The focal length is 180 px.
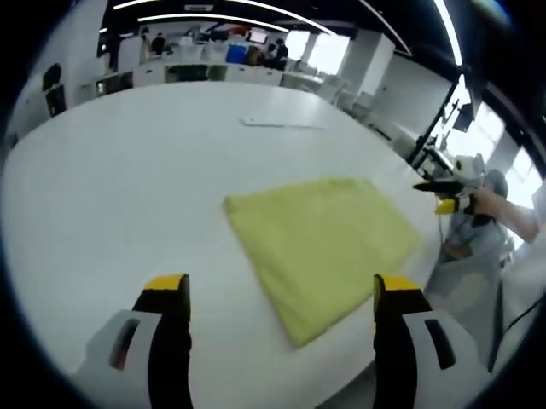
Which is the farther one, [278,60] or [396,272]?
[278,60]

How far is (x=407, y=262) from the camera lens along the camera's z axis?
0.909ft

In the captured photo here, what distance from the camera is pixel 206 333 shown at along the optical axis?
0.137 metres

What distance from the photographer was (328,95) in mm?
2212

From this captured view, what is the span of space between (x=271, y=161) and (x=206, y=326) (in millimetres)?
319

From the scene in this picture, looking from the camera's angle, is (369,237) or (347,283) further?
(369,237)

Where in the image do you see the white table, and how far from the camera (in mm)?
[128,187], 222 mm

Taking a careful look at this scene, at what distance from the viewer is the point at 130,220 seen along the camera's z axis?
0.189 meters

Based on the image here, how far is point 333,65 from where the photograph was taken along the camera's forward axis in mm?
4931

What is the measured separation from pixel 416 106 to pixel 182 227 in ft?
17.693

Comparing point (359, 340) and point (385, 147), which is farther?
point (385, 147)

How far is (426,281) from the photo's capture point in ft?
0.832

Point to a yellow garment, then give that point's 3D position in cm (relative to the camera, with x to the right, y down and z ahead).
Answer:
(320, 247), at (5.8, 6.9, 25.2)

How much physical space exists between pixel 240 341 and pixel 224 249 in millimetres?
115

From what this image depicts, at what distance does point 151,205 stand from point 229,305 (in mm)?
179

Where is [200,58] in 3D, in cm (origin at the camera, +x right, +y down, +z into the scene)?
(-98.3, -173.6, 154.1)

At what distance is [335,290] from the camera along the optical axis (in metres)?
0.209

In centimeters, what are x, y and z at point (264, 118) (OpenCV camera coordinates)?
(-4.9, -25.8, 53.5)

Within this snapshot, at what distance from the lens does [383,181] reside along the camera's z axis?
47.7 centimetres
